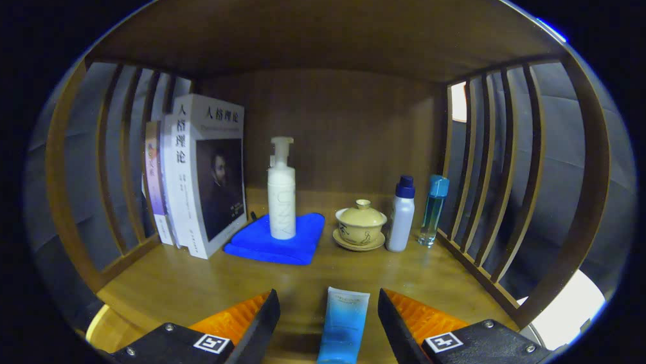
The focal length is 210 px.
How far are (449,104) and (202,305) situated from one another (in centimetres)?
54.2

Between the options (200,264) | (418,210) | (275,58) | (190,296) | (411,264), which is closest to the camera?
(190,296)

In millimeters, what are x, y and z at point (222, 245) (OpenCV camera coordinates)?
(-169, 118, 309)

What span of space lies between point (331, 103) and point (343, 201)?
0.23 metres

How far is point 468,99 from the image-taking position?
271 millimetres

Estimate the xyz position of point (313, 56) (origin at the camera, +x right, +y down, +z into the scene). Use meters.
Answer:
(-0.018, -0.257, 0.307)

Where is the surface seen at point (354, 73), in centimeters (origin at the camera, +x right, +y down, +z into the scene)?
(6.1, -25.4, 37.0)

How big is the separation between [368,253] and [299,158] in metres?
0.24

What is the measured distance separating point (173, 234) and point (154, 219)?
54 mm

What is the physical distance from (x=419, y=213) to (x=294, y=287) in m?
0.32

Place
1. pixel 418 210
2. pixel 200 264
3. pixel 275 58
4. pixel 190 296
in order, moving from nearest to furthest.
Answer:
pixel 190 296 → pixel 200 264 → pixel 275 58 → pixel 418 210

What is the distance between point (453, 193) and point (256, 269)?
0.38m

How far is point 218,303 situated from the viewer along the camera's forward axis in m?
0.18

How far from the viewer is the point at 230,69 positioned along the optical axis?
342 millimetres

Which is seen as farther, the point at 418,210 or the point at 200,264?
the point at 418,210

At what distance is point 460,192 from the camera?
0.30 m

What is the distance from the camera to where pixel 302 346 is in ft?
0.43

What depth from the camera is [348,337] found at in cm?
12.0

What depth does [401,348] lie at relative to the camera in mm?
67

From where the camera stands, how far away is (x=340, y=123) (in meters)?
0.39

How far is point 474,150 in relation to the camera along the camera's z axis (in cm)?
28.4

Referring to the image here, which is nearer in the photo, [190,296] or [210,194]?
[190,296]

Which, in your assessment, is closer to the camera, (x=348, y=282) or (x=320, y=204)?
(x=348, y=282)
